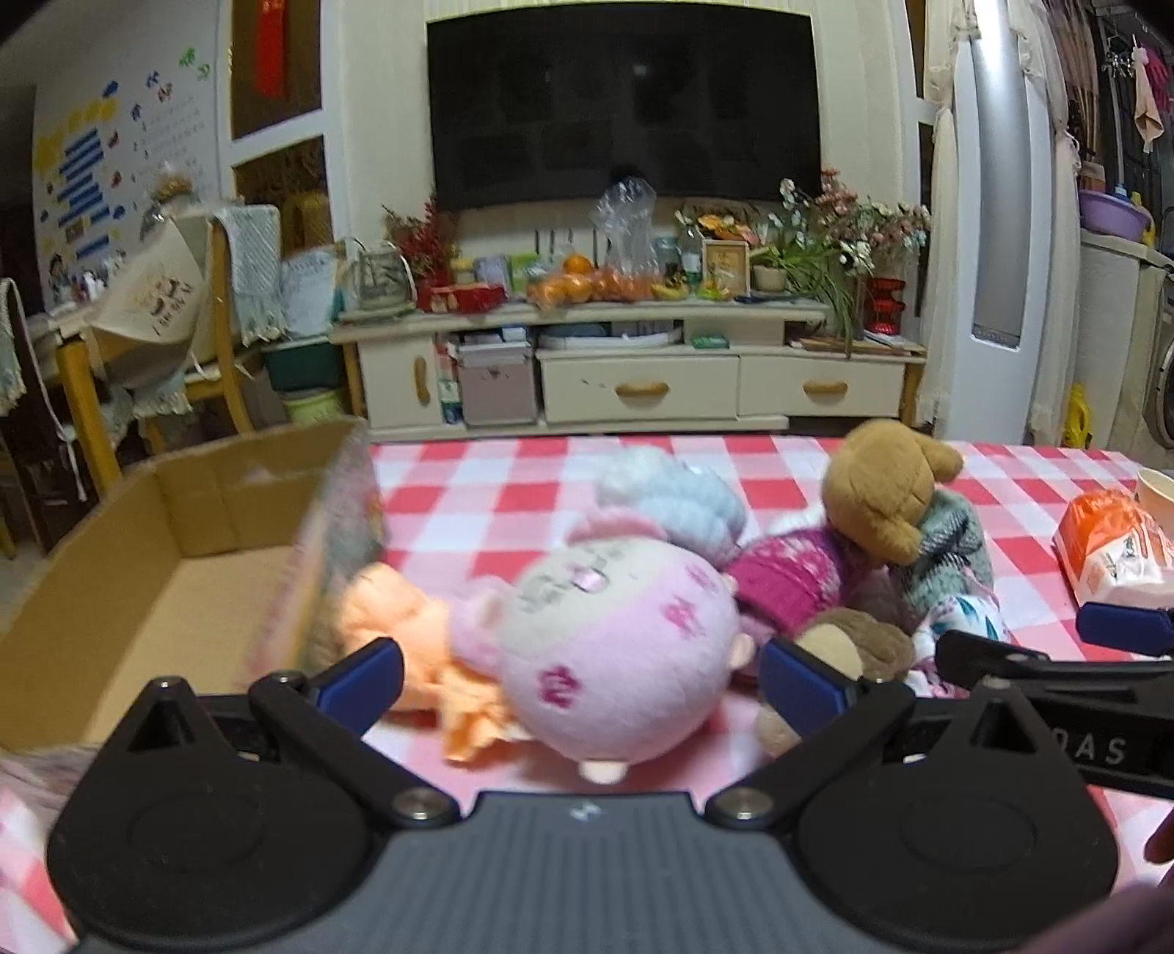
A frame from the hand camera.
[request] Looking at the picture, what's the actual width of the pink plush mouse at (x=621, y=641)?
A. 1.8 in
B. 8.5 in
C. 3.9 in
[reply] C
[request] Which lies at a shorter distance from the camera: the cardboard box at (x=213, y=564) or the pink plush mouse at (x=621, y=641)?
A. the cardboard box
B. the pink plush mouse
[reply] B
